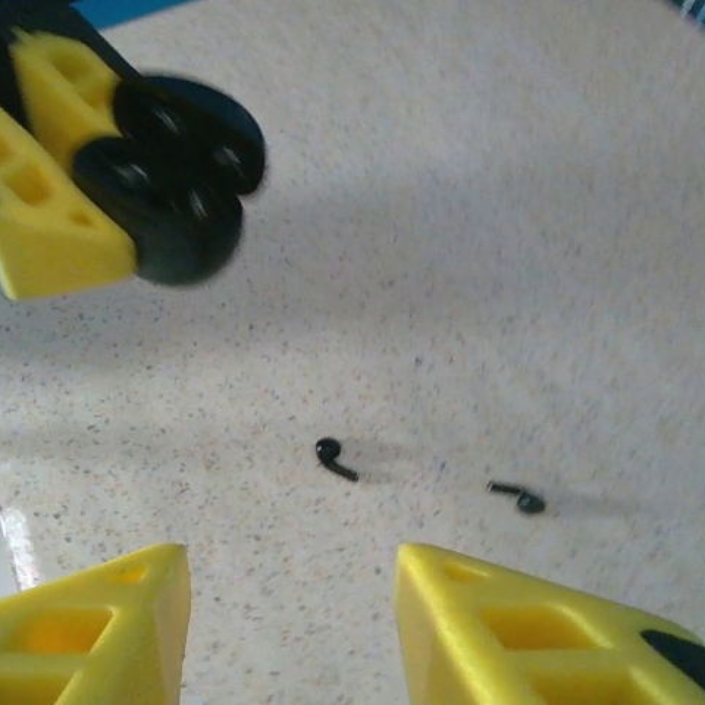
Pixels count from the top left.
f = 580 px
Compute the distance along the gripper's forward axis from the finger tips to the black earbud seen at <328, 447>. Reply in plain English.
Approx. 0.22 m.

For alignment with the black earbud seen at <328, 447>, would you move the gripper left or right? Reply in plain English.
Right!

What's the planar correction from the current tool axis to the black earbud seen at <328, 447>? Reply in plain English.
Shift 0.03 m right and 0.13 m down.

